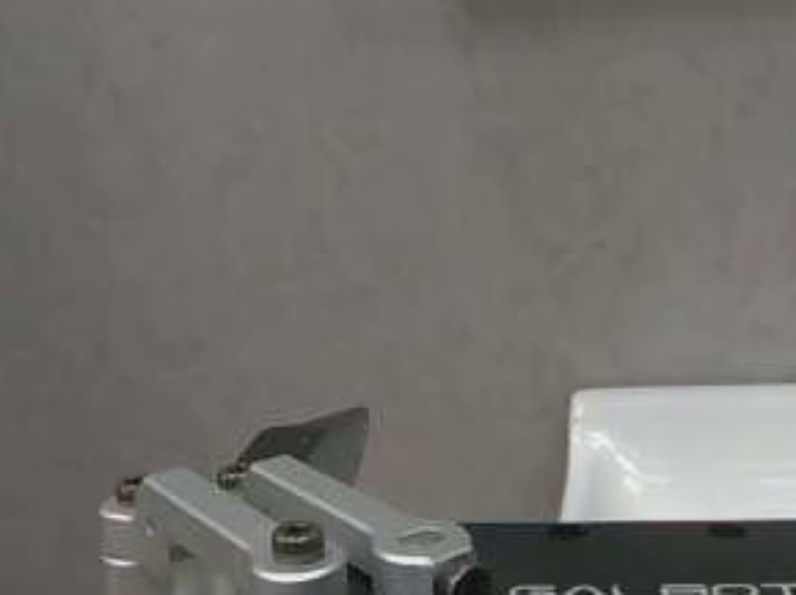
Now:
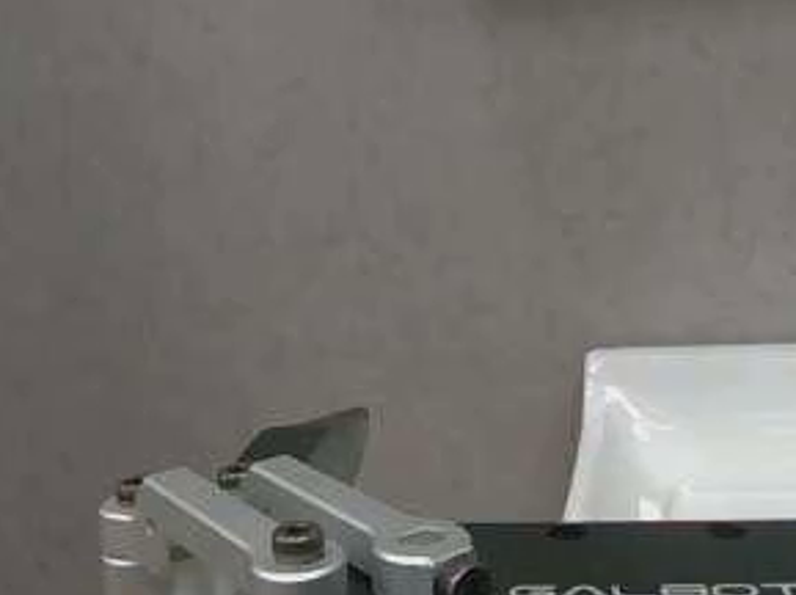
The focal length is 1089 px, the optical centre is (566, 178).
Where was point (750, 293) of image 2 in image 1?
[750, 329]
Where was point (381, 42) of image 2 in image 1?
[349, 57]
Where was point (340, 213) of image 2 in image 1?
[305, 242]
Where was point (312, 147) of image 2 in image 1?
[275, 170]
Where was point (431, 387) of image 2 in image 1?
[405, 428]
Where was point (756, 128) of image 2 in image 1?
[757, 150]
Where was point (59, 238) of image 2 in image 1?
[3, 267]
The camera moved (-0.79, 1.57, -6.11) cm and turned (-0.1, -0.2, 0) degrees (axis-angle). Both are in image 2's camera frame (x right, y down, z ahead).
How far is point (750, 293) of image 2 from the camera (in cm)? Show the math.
Same point in image 1: (750, 329)
Lens distortion: small
Corrected for the turn = (750, 329) rotated by (0.1, 0.2, 0) degrees = (754, 327)
Parallax in y = 327 - 293 = 34 px
Pixels from centre = 327 - 178 = 149 px
Depth = (focal length * move down - pixels from centre * move ahead) / parallax = (1089 * 1.57 - 149 * (-6.11)) / 34 = (1709.73 - (-910.39)) / 34 = 2620.12 / 34 = 77.1 cm
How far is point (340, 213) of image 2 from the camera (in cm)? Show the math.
Same point in image 1: (305, 242)
Lens distortion: small
Corrected for the turn = (305, 242) rotated by (0.1, 0.2, 0) degrees = (309, 240)
Parallax in x = 309 - 340 = -31 px
Pixels from centre = 309 - 566 = -257 px
Depth = (focal length * move right - pixels from centre * move ahead) / parallax = (1089 * (-0.79) - (-257) * (-6.11)) / (-31) = (-860.31 - 1570.27) / (-31) = -2430.58 / (-31) = 78.4 cm
